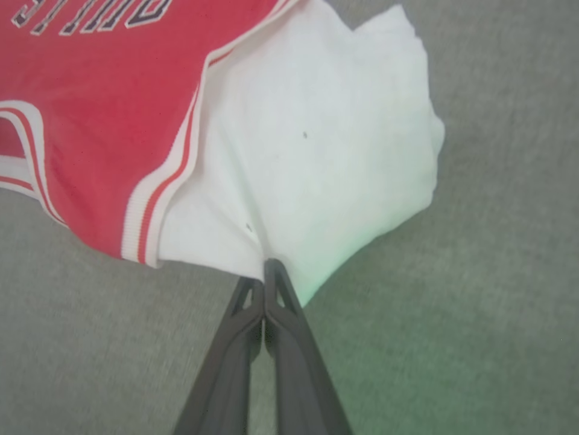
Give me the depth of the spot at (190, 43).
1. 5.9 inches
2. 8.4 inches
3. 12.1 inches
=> 1
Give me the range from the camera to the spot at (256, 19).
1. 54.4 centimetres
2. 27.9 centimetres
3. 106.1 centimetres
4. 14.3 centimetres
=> 4
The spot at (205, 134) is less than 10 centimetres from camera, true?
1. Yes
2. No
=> 2
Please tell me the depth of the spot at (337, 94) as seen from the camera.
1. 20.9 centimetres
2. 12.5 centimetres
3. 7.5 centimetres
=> 2
